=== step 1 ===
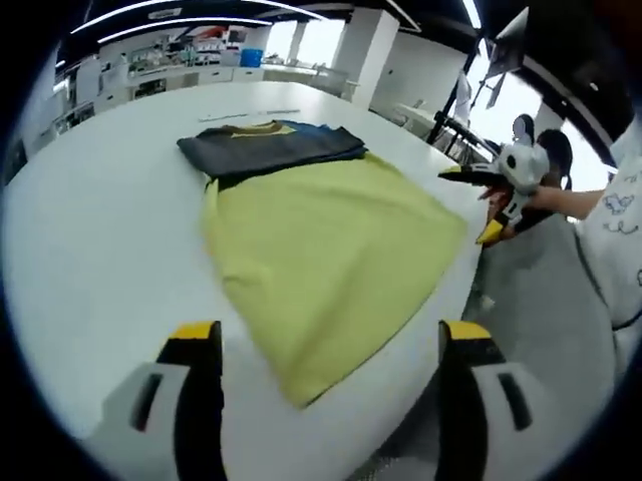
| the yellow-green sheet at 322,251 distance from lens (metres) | 0.209 |
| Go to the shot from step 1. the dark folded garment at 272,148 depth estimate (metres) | 0.319 |
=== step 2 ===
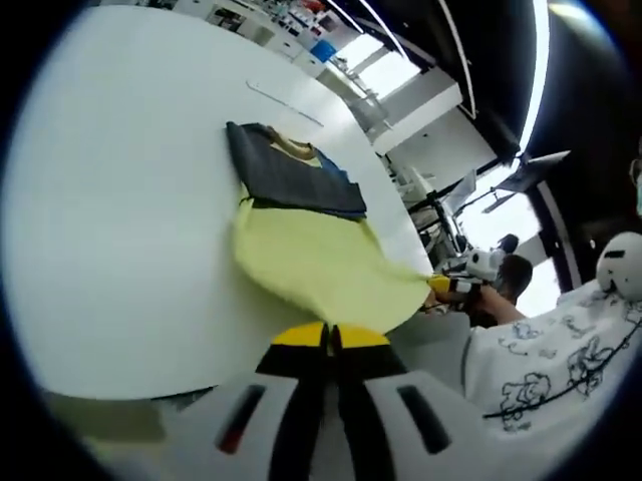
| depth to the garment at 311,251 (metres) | 0.291 |
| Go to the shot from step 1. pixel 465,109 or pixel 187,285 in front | pixel 187,285 |
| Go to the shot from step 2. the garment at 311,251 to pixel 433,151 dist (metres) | 5.162 |
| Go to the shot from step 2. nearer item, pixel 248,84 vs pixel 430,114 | pixel 248,84 |
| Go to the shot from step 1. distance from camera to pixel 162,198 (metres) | 0.196 |
